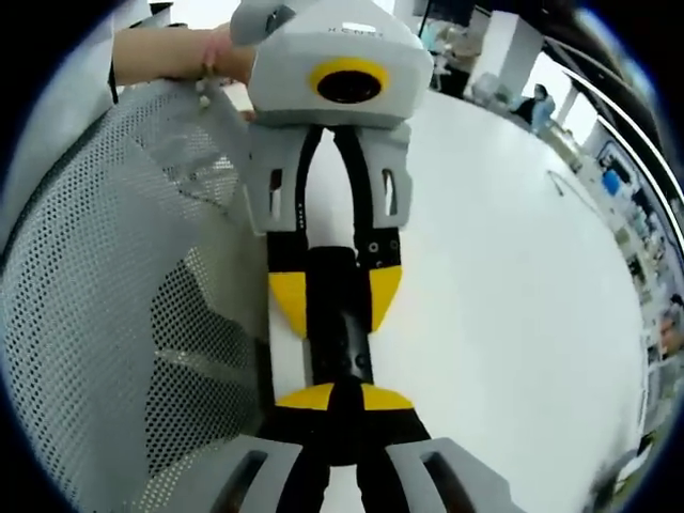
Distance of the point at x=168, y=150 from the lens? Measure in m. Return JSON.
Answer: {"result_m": 0.114}
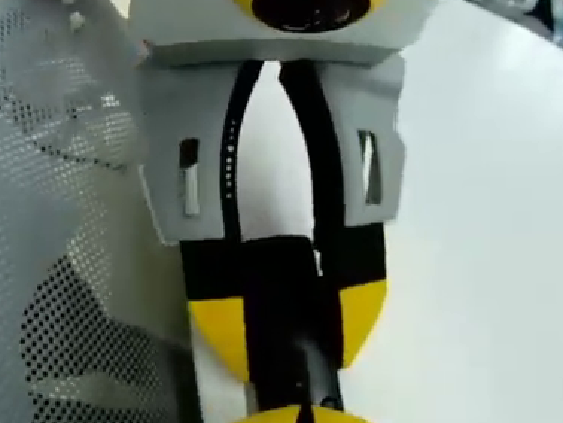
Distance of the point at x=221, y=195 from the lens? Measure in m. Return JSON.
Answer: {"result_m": 0.098}
